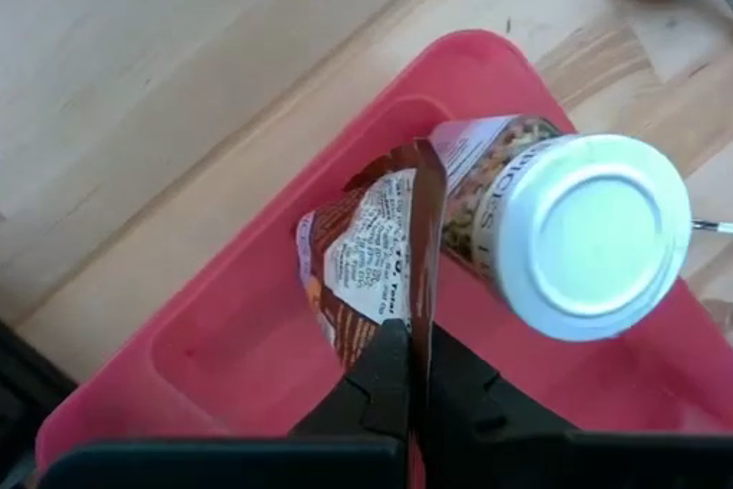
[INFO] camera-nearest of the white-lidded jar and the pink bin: the white-lidded jar
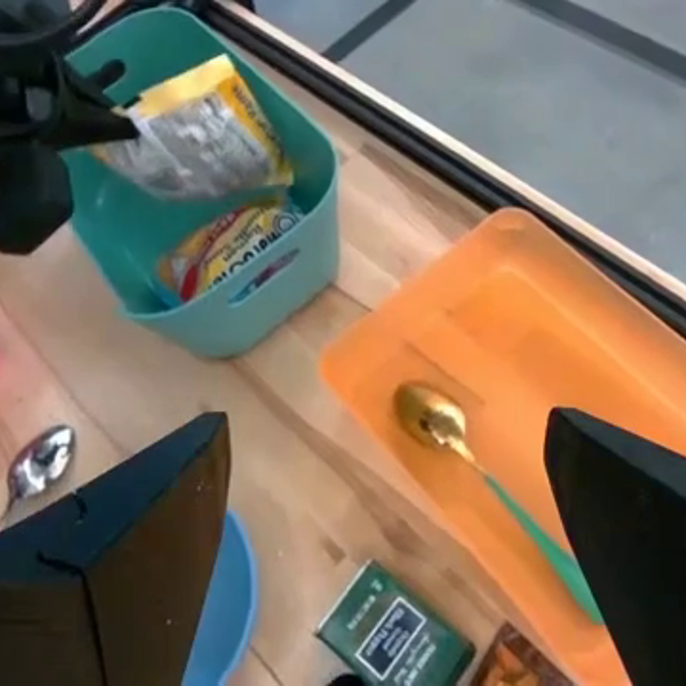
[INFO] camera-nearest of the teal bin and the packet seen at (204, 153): the packet
